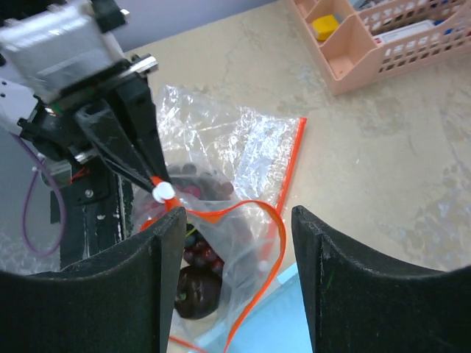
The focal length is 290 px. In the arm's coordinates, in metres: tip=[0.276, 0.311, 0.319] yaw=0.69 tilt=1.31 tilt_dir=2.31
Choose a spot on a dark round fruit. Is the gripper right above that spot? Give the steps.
Dark round fruit: pixel (199, 288)
Where the gripper would land: (272, 272)
Gap right in the picture ≈ -0.080 m
Gap up in the picture ≈ -0.028 m
Picture right, in the arm's axes = (cos(yaw), sin(yaw)) = (cos(0.69), sin(0.69)) = (0.771, 0.637)
Picture up, in the arm's axes = (-sin(yaw), cos(yaw)) = (-0.637, 0.771)
Move = gap right * picture right + gap up * picture up = -0.080 * (0.771, 0.637) + (-0.028) * (-0.637, 0.771) = (-0.044, -0.073) m
Target = tip + move = (0.276, 0.311) + (-0.044, -0.073) = (0.232, 0.238) m
Distance to move = sqrt((-0.044)^2 + (-0.073)^2) = 0.085 m
Lined up (within 0.02 m)? 0.085 >= 0.02, so no
